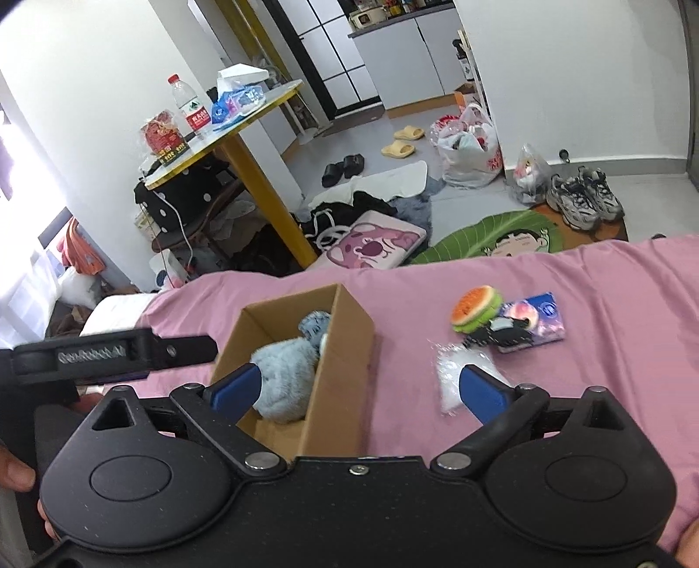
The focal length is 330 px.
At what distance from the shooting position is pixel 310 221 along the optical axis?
1251 millimetres

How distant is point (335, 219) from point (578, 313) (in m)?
1.033

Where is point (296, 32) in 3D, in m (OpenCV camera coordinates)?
(-0.526, -2.147, 2.069)

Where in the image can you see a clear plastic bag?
[449,371]

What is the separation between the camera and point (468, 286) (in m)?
0.360

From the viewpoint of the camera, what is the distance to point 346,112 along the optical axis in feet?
8.548

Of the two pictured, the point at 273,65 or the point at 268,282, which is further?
the point at 273,65

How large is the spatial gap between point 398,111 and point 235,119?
179.8cm

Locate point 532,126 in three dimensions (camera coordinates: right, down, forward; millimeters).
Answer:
(622, -584, 944)

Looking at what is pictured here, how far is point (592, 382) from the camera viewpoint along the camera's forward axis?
0.225 m

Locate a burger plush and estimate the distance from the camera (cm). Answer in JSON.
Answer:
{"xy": [475, 308], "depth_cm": 29.8}

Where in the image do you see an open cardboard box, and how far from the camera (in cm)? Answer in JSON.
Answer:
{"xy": [344, 349], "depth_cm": 29.4}

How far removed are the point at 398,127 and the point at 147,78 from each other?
1.539 m

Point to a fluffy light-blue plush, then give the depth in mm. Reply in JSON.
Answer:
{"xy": [284, 375], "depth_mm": 305}

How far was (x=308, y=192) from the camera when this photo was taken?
178.8cm

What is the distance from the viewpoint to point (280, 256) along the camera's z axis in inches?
46.71

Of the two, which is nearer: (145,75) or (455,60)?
(145,75)

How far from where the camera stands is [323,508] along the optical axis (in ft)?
0.145

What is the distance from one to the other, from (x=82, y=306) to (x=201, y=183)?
4.839 feet

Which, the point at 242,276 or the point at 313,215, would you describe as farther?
the point at 313,215

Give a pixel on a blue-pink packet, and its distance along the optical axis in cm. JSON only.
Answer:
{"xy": [535, 318], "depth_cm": 27.8}

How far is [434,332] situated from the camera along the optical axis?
1.122 feet
